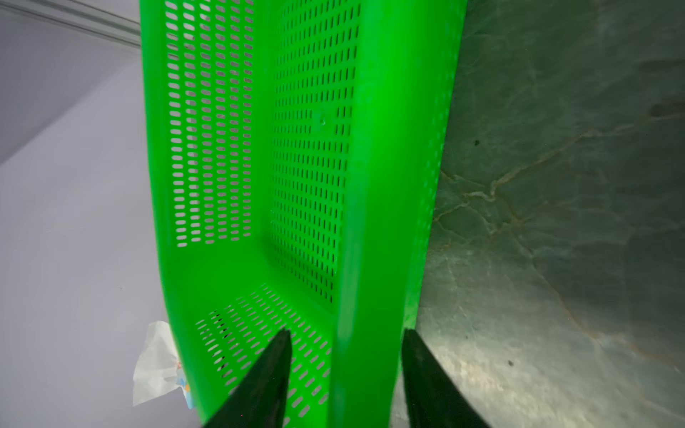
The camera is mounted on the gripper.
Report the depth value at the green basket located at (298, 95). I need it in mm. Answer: The depth is 213 millimetres.
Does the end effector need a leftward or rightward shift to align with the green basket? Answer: Going by the photo, left.
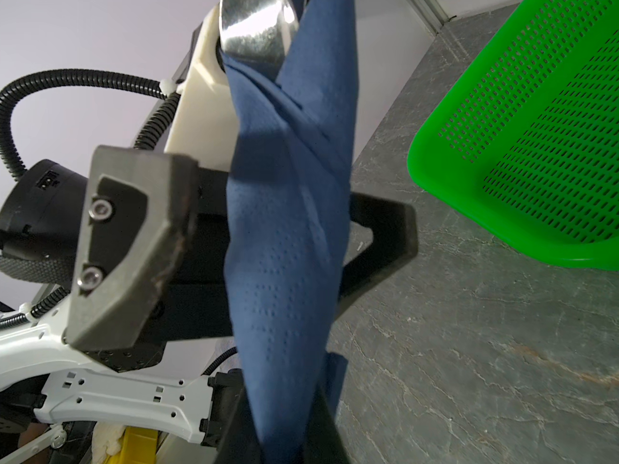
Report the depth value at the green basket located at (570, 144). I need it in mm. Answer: The depth is 362 millimetres.
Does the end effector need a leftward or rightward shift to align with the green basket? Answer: Going by the photo, right.
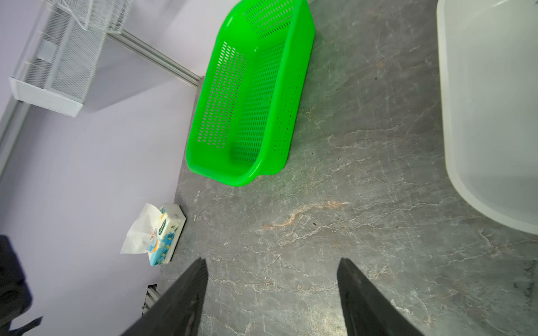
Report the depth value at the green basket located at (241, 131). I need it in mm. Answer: The depth is 472 millimetres.
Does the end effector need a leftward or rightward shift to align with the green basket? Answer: Going by the photo, left.
